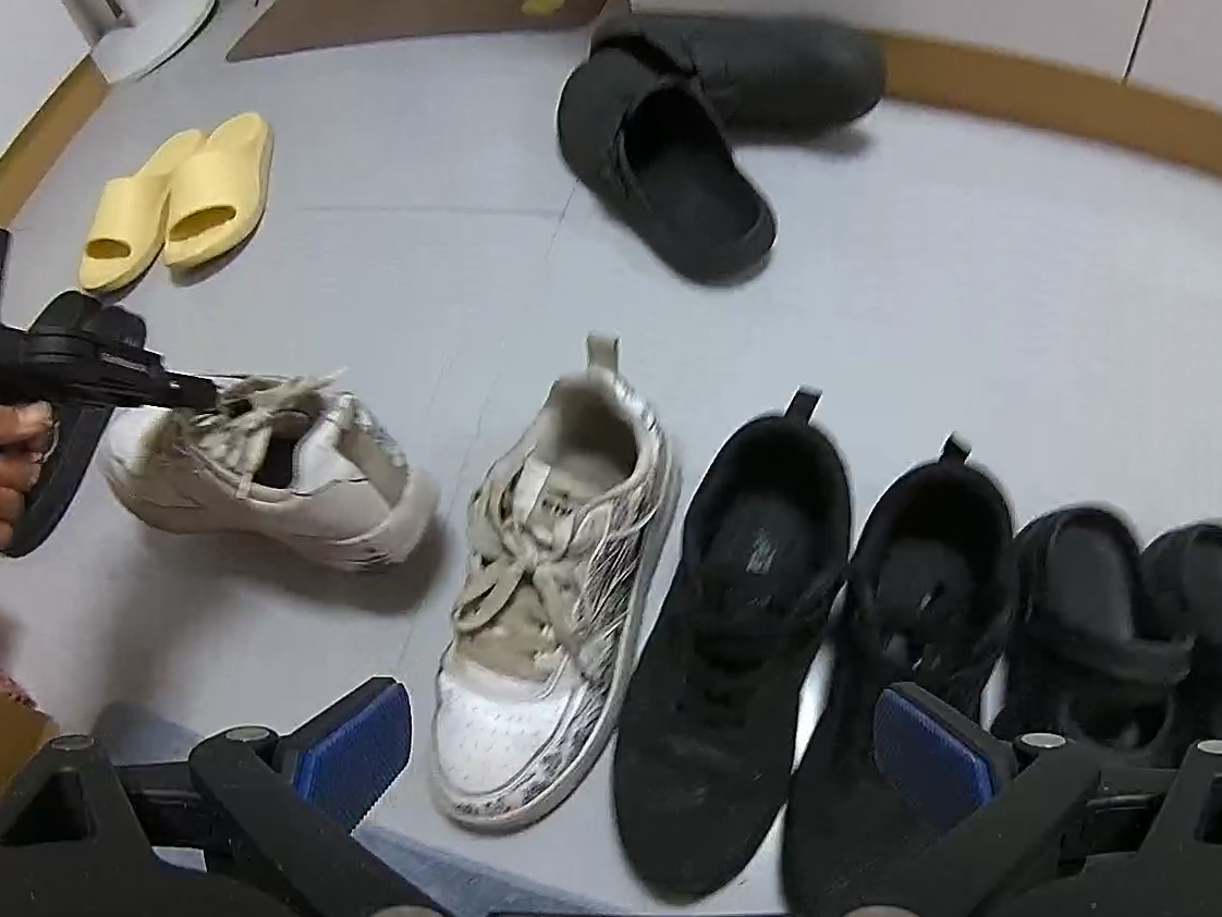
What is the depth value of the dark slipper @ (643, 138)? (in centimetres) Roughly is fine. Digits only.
65
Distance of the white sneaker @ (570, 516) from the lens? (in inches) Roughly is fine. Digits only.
18
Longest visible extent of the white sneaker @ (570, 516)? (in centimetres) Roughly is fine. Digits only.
30
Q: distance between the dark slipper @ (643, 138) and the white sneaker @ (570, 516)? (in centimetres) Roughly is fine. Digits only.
38
